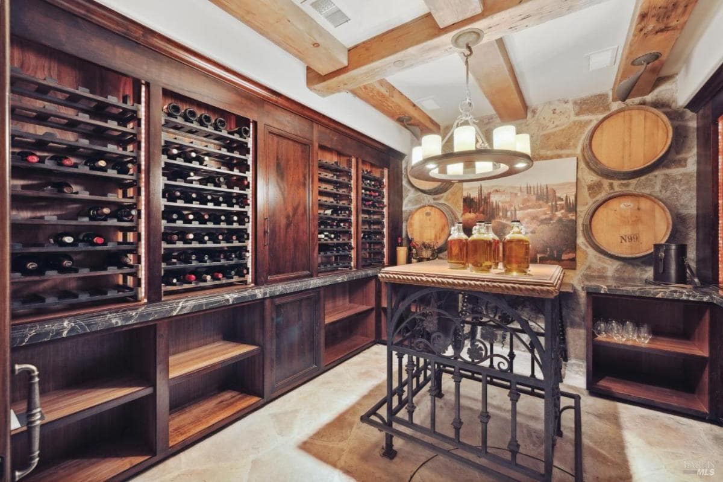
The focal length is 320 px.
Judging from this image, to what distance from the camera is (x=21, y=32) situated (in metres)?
1.54

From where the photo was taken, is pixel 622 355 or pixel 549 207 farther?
pixel 549 207

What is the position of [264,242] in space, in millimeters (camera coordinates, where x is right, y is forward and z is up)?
(-813, 2707, -15)

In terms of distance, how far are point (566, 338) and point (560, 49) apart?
2.95 meters

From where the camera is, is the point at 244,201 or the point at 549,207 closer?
the point at 244,201

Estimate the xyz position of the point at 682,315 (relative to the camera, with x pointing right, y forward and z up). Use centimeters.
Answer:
(298, 298, -69)

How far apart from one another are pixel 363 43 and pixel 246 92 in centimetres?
105

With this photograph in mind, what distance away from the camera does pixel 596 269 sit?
3.53 m

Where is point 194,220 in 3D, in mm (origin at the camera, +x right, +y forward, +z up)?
(-1191, 2293, 146)

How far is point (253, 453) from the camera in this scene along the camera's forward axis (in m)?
2.07

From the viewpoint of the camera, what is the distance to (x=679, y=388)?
2.81 meters

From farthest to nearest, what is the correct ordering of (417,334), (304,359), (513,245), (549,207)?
(549,207)
(304,359)
(417,334)
(513,245)

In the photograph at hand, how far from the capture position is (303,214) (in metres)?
3.13

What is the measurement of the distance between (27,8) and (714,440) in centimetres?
481

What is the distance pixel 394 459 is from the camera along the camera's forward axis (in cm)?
201

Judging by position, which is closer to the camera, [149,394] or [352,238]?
[149,394]

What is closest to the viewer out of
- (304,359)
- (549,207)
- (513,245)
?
(513,245)

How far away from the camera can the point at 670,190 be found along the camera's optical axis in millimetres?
3162

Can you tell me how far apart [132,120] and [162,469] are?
83.5 inches

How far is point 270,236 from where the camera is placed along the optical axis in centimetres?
279

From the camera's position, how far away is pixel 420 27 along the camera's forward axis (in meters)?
2.35

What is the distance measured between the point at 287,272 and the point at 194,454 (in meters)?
1.45

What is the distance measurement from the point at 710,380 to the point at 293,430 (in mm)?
3163
